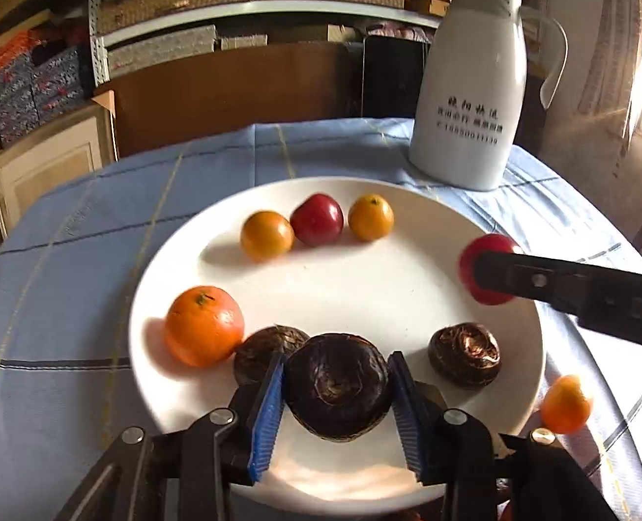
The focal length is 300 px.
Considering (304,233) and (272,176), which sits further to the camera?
(272,176)

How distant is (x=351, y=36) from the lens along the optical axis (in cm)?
92.0

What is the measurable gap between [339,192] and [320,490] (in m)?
0.230

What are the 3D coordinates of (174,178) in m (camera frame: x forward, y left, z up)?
(0.349, 0.189, 0.108)

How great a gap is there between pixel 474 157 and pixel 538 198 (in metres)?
0.132

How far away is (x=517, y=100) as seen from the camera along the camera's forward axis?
0.276 metres

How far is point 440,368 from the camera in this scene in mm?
146

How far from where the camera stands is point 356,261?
22.8 cm

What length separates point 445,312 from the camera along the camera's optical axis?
192mm

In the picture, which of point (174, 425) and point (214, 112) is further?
point (214, 112)

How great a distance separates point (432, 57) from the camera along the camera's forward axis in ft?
0.954

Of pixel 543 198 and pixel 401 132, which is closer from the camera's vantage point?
pixel 543 198

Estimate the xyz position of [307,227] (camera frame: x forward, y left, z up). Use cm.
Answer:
(21.9, 1.0, 2.4)

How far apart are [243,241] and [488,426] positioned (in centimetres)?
18.9

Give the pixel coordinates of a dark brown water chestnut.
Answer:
(337, 386)

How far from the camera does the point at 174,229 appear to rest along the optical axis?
269mm

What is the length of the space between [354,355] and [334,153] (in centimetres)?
34.8

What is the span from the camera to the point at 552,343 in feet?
0.574

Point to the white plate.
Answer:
(391, 199)
